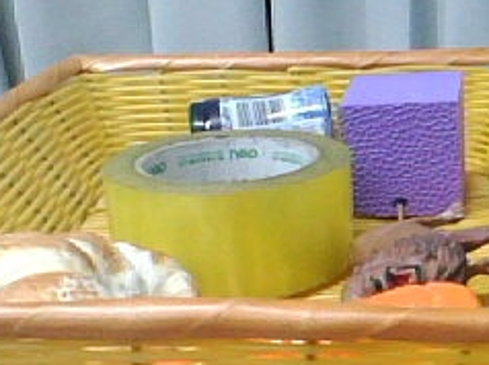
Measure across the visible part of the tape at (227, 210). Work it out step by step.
Physical span ≈ 10.3 cm
Edges: (109, 214), (352, 214)
Span in the image = 352 − 109 = 243 px
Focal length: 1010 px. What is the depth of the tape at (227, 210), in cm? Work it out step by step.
Depth = focal length × physical span / span in the image = 1010 × 10.3 / 243 = 42.8 cm
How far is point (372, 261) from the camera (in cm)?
37.4
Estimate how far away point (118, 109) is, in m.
0.598
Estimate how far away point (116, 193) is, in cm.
42.1
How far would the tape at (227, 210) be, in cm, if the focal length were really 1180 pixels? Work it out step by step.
Depth = focal length × physical span / span in the image = 1180 × 10.3 / 243 = 50.0 cm
